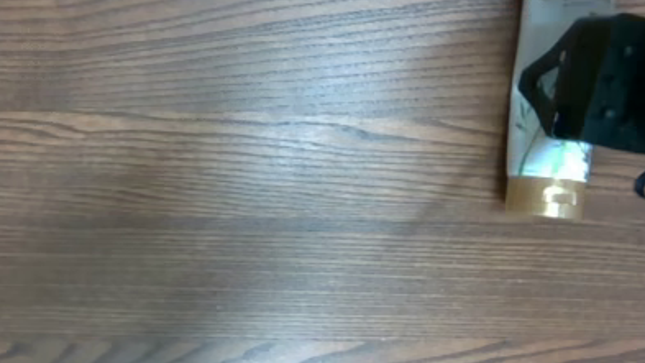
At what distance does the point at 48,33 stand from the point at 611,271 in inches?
17.44

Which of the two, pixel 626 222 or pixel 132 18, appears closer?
pixel 132 18

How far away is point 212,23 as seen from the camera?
0.36 m

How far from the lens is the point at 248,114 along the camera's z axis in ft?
1.22

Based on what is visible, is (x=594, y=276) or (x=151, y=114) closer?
(x=151, y=114)

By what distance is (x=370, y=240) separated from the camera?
0.39 m

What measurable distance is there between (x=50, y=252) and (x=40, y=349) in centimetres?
7.1

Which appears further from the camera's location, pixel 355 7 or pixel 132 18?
pixel 355 7

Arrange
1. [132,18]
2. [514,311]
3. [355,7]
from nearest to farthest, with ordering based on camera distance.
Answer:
[132,18] < [355,7] < [514,311]

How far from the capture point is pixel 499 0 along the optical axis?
396mm

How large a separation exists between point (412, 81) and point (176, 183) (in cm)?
18.1

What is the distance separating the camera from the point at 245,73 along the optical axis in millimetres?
369

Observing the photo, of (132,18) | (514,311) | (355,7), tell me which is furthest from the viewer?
(514,311)

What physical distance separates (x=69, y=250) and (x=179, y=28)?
0.17 m

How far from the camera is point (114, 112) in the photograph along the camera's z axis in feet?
1.17

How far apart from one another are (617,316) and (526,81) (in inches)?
7.90

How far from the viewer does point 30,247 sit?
35.1cm

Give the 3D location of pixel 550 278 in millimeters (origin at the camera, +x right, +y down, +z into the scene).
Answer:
(170, 73, 415)

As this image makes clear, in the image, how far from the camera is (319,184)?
382 millimetres

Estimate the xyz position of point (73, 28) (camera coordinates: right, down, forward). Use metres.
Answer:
(-0.168, -0.103, 0.349)

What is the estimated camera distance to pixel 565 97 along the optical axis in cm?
30.9

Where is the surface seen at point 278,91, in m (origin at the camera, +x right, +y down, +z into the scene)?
(-0.032, -0.062, 0.374)

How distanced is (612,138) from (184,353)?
30.1cm
